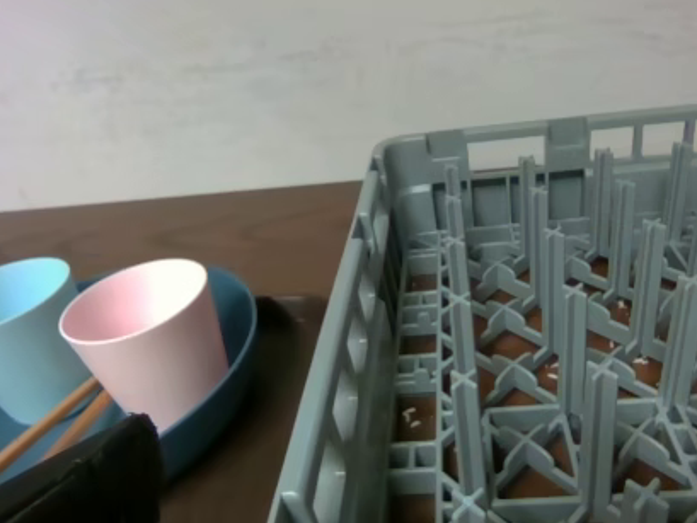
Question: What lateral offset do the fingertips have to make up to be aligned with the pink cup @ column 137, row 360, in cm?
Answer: 13.4 centimetres to the left.

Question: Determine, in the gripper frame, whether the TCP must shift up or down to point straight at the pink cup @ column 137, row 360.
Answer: Down.

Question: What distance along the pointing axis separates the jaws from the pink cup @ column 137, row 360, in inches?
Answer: 5.6 inches.

